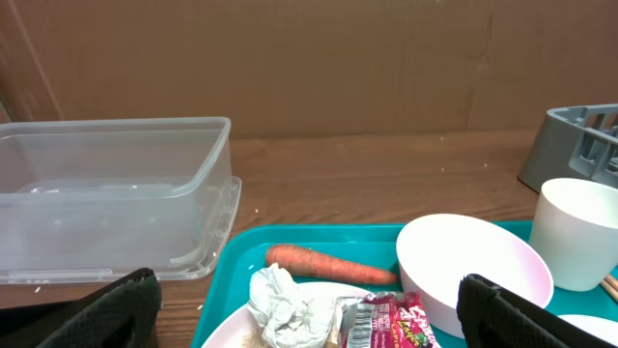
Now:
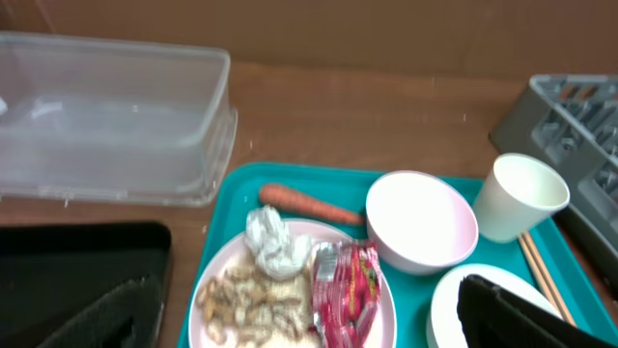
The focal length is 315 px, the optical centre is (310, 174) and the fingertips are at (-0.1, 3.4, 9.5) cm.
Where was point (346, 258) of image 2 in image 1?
[384, 320]
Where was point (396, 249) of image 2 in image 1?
[447, 304]
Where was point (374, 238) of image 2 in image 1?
[415, 290]
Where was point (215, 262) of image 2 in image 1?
[212, 341]
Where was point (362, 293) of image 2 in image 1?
out of view
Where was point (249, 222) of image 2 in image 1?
[253, 287]
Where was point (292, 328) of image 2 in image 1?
out of view
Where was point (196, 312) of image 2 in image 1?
out of view
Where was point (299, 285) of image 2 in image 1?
out of view
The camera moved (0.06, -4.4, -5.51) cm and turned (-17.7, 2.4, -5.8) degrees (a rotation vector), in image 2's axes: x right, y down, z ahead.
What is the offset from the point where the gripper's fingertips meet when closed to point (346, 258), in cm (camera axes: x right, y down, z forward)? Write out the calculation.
Same point in image 1: (384, 320)
Lens distortion: small
Without the rotation = (384, 320) rotated by (17.7, -2.4, 5.8) degrees = (355, 218)
Parallax in y = 218 − 258 = -40 px
Pixels from centre = 218 − 174 = 44 px
Depth = (focal length × move down − pixels from centre × move ahead) ÷ parallax = (315 × (-4.4) − 44 × (-5.51)) ÷ (-40) = (-1386 − (-242.44)) ÷ (-40) = -1143.56 ÷ (-40) = 28.6 cm
Right of the camera = (x − centre x) × depth ÷ focal length = (346 − 310) × 28.6 ÷ 315 = 3.3 cm
Down from the camera = (y − centre y) × depth ÷ focal length = (258 − 174) × 28.6 ÷ 315 = 7.6 cm
Offset = (right, down, depth) − fingertips = (3.3, 7.6, 28.6) − (-0.1, 3.4, 9.5) = (3.4, 4.2, 19.1) cm
Between the fingers? no
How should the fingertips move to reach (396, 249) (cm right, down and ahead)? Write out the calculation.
Same point in image 1: (447, 304)
Lens distortion: small
Without the rotation = (447, 304) rotated by (17.7, -2.4, 5.8) degrees = (414, 210)
Parallax in y = 210 − 249 = -39 px
Pixels from centre = 210 − 174 = 36 px
Depth = (focal length × move down − pixels from centre × move ahead) ÷ parallax = (315 × (-4.4) − 36 × (-5.51)) ÷ (-39) = (-1386 − (-198.36)) ÷ (-39) = -1187.64 ÷ (-39) = 30.5 cm
Right of the camera = (x − centre x) × depth ÷ focal length = (396 − 310) × 30.5 ÷ 315 = 8.3 cm
Down from the camera = (y − centre y) × depth ÷ focal length = (249 − 174) × 30.5 ÷ 315 = 7.3 cm
Offset = (right, down, depth) − fingertips = (8.3, 7.3, 30.5) − (-0.1, 3.4, 9.5) = (8.4, 3.9, 21.0) cm
Between the fingers? no
